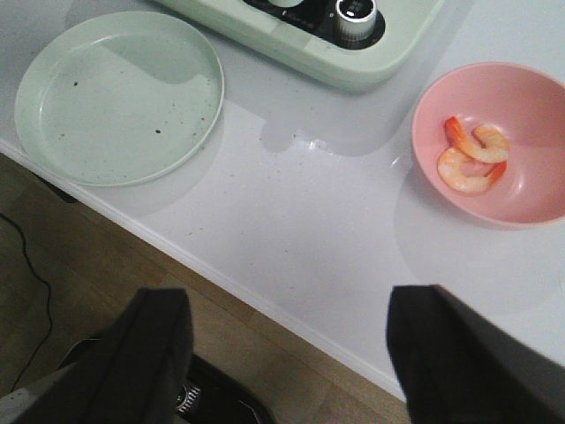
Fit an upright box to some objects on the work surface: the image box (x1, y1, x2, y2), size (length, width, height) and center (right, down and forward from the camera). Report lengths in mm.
1. light green plate: [15, 11, 224, 186], [175, 175, 18], [-147, -106, 397] mm

